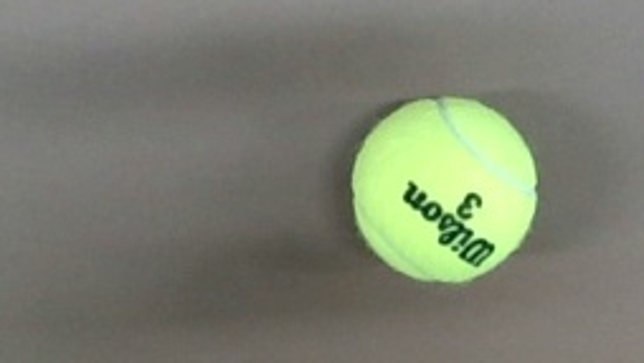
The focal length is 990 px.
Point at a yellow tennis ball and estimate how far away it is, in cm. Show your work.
Pixel: (444, 176)
Edge pixels: (353, 191), (536, 191)
Size in pixels = 536 - 353 = 183 px
Physical size ≈ 6.5 cm
Depth = focal length × physical size / size in pixels = 990 × 6.5 / 183 = 35.2 cm
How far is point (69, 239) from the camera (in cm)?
40.5
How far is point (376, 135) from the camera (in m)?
0.356
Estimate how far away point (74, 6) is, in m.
0.384
